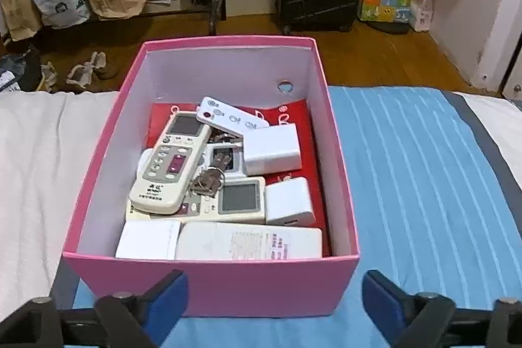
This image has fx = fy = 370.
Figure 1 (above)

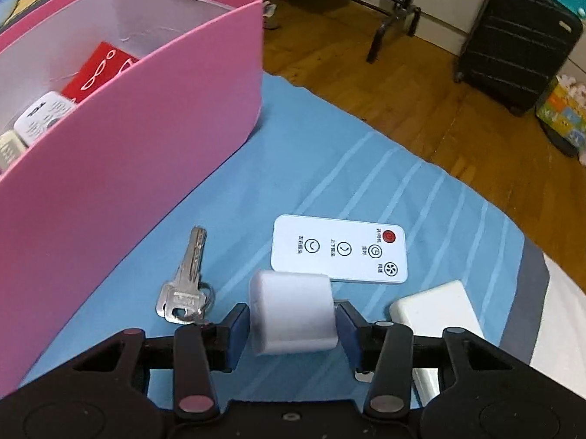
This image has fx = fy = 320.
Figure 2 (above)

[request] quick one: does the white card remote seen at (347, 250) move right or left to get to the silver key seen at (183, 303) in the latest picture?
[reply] left
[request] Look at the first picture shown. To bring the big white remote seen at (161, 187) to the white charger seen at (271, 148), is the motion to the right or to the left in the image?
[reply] right
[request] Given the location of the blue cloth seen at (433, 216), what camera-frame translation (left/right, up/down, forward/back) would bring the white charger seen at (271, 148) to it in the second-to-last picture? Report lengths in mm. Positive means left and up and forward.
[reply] [-173, -69, 1]
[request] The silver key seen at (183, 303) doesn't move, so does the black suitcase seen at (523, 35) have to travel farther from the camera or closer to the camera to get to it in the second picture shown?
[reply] closer
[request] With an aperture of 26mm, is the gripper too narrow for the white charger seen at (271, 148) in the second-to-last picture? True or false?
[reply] True.
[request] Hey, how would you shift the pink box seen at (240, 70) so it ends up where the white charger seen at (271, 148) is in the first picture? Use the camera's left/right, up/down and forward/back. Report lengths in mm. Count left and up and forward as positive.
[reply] [-37, -104, -68]
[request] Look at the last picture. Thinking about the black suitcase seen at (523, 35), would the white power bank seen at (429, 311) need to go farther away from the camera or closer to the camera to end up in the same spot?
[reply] farther
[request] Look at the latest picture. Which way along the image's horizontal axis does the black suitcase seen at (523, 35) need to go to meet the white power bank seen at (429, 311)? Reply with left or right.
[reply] left
